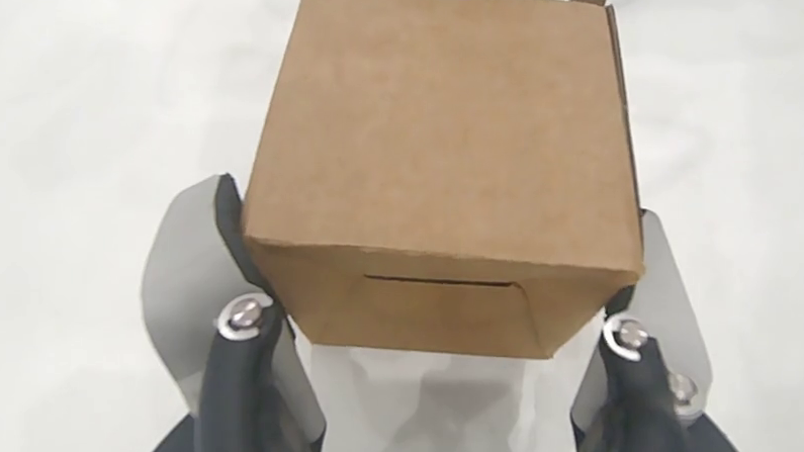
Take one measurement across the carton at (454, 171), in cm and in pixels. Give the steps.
Real size ≈ 7.8 cm
Edges: (257, 152), (636, 190)
Size in pixels = sqrt((636 - 257)^2 + (190 - 152)^2) = 381 px
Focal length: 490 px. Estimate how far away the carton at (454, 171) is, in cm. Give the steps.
Distance = focal length * real size / size in pixels = 490 * 7.8 / 381 = 10.0 cm
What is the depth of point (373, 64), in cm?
11.3
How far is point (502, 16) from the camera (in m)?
0.125
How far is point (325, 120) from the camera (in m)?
0.104
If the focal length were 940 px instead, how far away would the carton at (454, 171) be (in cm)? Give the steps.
Distance = focal length * real size / size in pixels = 940 * 7.8 / 381 = 19.2 cm
